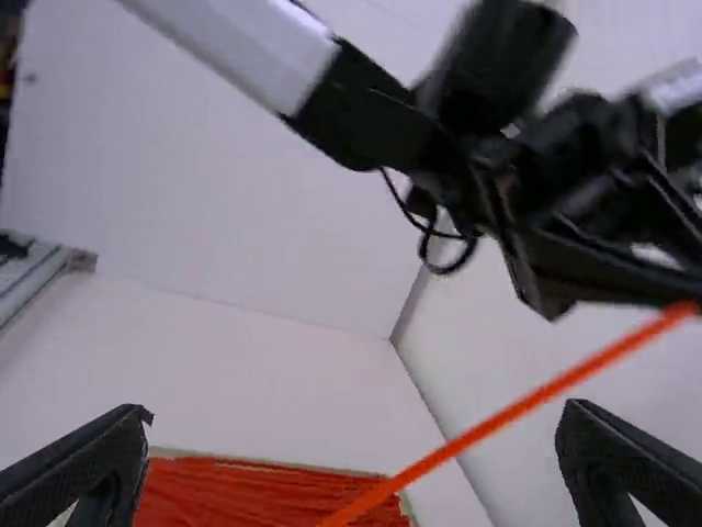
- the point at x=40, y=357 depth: 21.7in.
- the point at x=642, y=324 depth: 19.7in.
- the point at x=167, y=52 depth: 27.3in.
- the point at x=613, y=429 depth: 3.0in.
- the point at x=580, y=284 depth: 7.5in.
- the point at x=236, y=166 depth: 30.9in.
